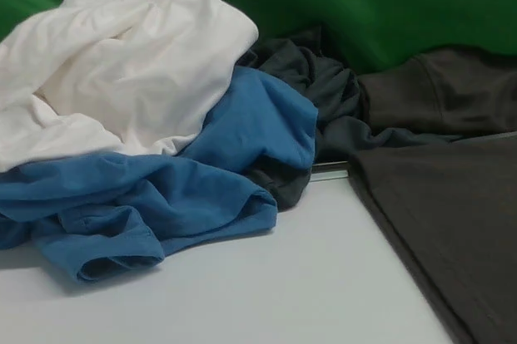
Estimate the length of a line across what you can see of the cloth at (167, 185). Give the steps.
Real span ≈ 21.1 cm
Edges: (36, 244), (315, 121)
Span in the image = √((315 - 36)² + (244 - 121)²) = 305 px
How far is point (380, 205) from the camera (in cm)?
49.6
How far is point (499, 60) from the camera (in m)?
0.632
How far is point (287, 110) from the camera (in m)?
0.528
